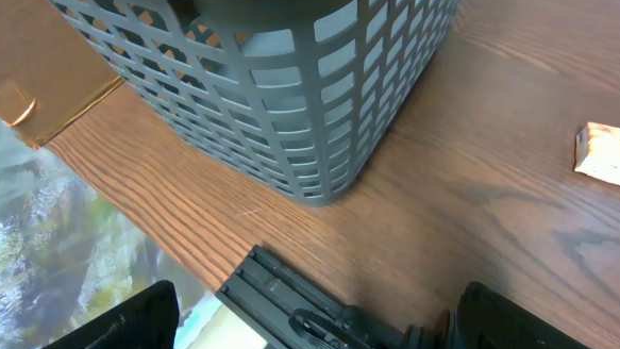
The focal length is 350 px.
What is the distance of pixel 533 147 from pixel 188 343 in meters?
0.406

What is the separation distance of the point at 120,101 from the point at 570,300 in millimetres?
586

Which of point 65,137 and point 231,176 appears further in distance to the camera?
point 65,137

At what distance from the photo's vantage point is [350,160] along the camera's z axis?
0.293m

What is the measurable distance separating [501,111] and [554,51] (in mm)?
131

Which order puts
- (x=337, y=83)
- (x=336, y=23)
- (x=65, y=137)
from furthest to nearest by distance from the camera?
(x=65, y=137)
(x=337, y=83)
(x=336, y=23)

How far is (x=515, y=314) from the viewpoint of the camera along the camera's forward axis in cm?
7.1

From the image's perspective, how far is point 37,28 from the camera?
0.424 metres

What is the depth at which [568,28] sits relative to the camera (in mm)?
461

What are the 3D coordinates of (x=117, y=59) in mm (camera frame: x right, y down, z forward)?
(-145, -87, 262)

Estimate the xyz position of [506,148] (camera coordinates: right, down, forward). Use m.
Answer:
(0.218, -0.029, 0.377)

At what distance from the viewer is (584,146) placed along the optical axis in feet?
1.131

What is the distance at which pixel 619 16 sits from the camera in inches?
18.08

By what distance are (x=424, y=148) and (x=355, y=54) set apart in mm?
235

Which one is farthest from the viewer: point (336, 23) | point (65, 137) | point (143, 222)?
point (65, 137)

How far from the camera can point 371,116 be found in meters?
0.285

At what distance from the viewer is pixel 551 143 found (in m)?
0.374

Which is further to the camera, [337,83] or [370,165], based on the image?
[370,165]

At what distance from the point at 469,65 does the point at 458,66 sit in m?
0.014

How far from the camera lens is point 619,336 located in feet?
0.897

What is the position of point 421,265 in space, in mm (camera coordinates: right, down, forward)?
(106, 86, 325)

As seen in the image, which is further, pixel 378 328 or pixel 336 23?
pixel 378 328

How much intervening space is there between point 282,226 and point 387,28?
0.750 ft
